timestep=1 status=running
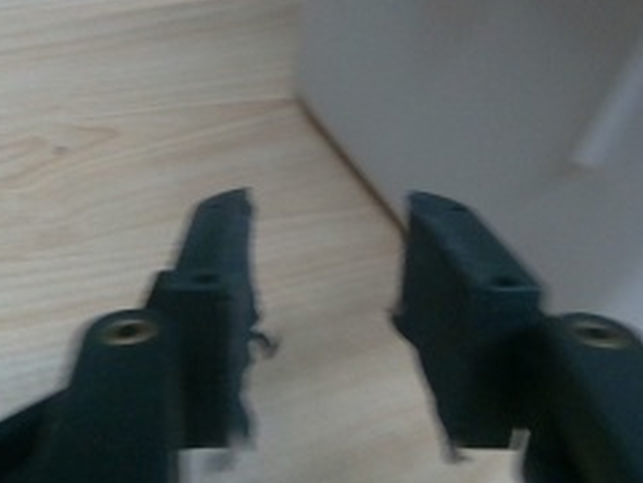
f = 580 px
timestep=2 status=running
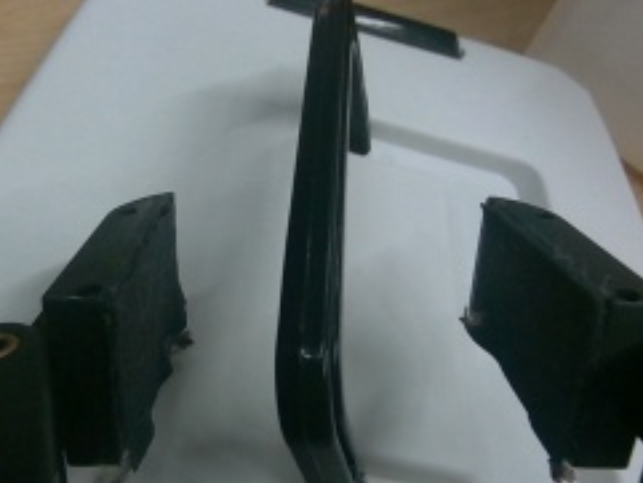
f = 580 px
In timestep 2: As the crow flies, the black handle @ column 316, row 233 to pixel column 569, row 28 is 194 mm.
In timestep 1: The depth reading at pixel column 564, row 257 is 125 mm.
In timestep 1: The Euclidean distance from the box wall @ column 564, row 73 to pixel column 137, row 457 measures 109 mm.
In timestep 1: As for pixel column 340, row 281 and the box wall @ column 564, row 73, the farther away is pixel column 340, row 281.
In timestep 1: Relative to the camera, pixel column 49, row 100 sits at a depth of 213 mm.
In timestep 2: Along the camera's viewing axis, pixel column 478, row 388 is 124 mm out.
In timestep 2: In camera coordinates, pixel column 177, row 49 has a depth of 165 mm.
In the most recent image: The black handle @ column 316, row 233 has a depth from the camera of 69 mm.
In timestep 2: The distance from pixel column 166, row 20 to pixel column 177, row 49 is 14 mm.
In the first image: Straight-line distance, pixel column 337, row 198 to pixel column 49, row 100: 118 mm.
